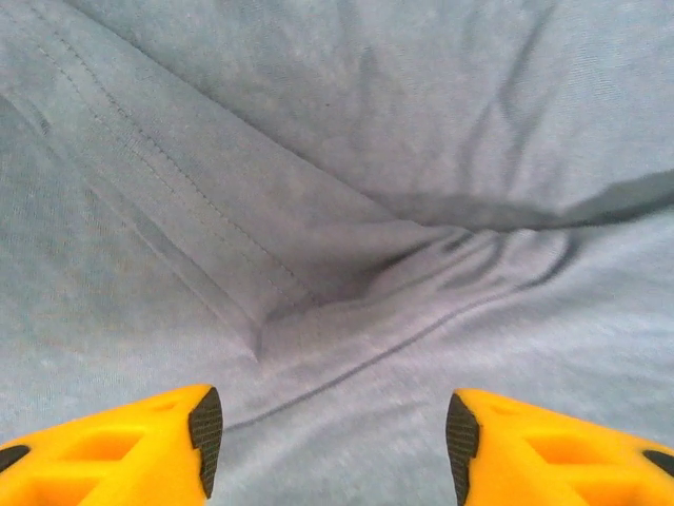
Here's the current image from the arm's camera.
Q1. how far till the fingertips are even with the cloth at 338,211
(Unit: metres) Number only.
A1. 0.059

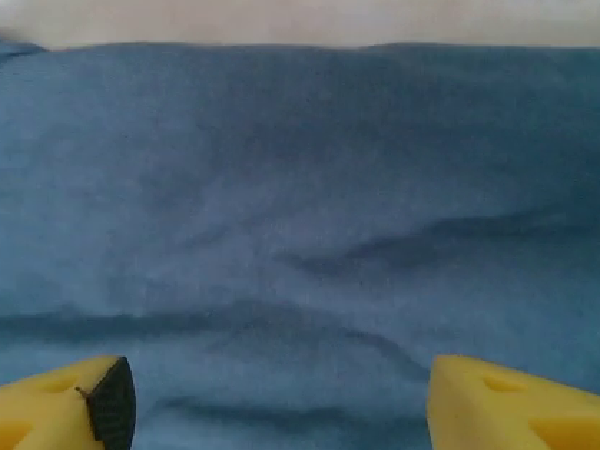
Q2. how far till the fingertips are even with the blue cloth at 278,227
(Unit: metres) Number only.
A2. 0.061

